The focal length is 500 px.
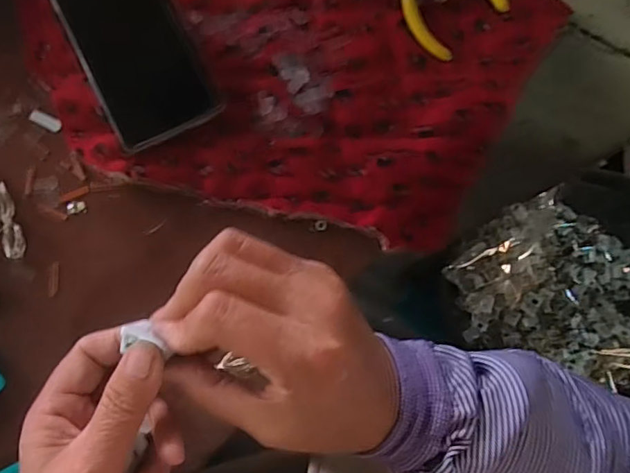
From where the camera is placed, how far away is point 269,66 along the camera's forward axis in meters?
0.364

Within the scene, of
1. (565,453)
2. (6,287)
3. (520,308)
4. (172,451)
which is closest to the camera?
(172,451)

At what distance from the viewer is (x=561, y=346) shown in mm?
895

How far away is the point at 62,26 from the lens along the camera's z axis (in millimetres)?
344

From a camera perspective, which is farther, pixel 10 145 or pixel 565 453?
pixel 10 145

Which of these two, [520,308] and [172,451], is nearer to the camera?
[172,451]

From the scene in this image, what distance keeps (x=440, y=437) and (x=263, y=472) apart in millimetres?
296

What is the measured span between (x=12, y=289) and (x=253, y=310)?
20.5cm

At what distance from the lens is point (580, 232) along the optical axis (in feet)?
3.232

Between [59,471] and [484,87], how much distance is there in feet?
1.152

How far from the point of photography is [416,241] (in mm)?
357

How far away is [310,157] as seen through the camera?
0.351 meters

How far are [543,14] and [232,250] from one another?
301 mm

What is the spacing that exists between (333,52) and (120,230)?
0.629 feet

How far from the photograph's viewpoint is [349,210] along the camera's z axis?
1.132 ft

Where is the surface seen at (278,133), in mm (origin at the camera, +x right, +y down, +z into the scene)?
(-28, -69, 352)

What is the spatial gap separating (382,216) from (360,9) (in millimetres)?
151

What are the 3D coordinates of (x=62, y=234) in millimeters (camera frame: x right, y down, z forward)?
(-173, -2, 321)

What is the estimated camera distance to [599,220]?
3.391ft

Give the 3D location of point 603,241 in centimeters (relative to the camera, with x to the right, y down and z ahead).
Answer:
(49.3, 1.6, 101.0)

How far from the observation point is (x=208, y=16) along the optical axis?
0.364 meters

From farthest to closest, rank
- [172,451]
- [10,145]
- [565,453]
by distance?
1. [10,145]
2. [565,453]
3. [172,451]
